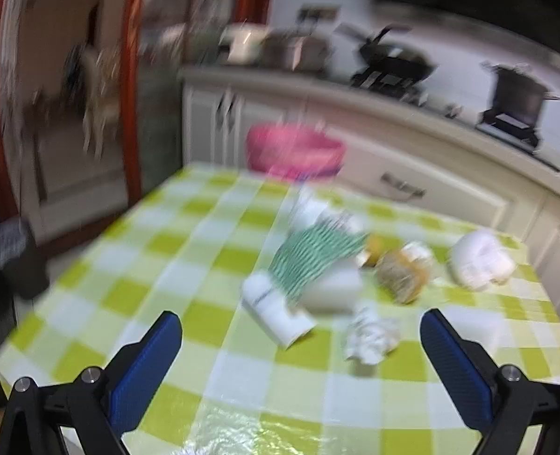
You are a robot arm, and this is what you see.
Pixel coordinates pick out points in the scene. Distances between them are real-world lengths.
how far away is point column 123, row 82 from point column 361, row 428 Approximately 153.5 centimetres.
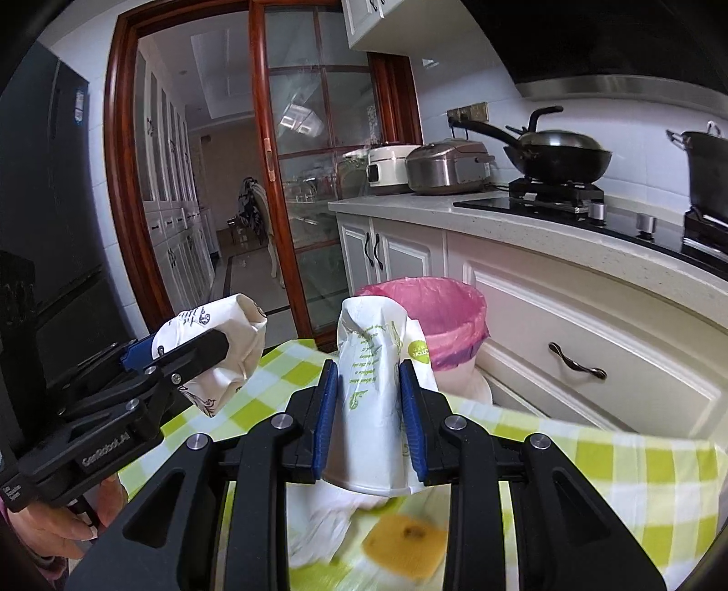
how far away is point column 195, row 346 from point column 398, row 92 Approximately 167.6 centimetres.
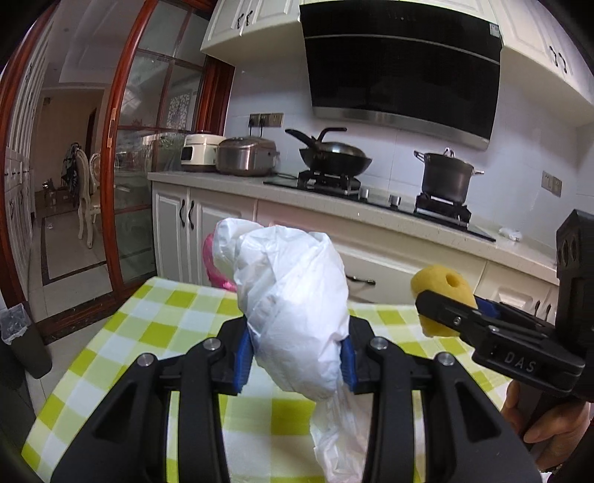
how far away is point column 309, row 126 from point column 216, row 172 Approximately 58.0 centimetres.
